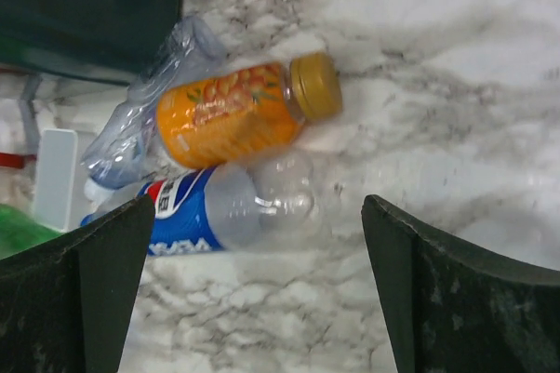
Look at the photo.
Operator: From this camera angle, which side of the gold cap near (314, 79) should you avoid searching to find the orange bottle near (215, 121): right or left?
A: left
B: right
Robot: B
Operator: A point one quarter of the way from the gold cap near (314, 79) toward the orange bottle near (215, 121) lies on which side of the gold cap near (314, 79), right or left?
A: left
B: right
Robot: A
